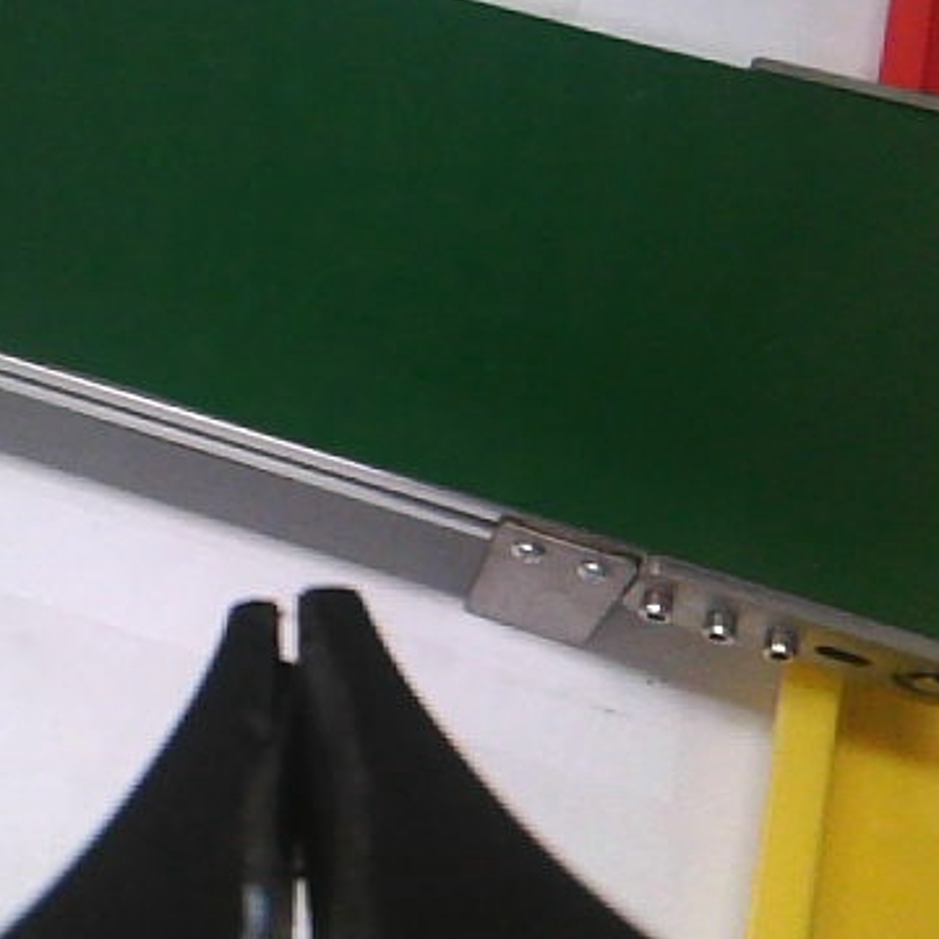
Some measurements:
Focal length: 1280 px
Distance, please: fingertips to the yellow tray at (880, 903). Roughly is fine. 11 in
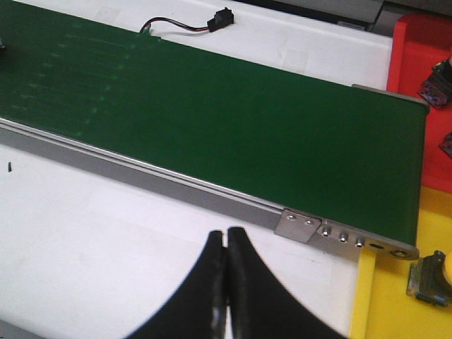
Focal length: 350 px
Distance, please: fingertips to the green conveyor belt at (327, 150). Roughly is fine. 9 in
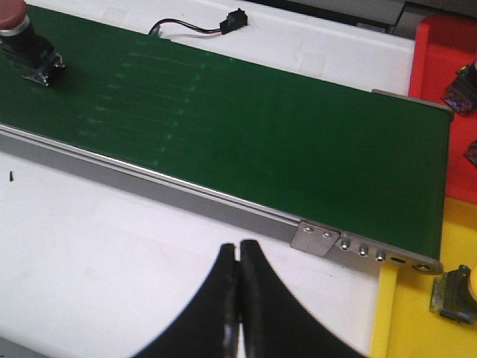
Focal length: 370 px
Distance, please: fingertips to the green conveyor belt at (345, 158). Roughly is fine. 9 in
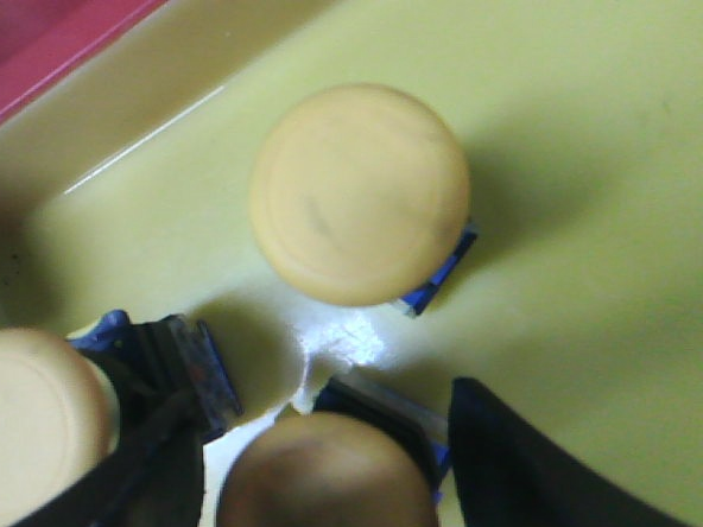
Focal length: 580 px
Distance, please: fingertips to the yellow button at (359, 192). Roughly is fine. 2 in
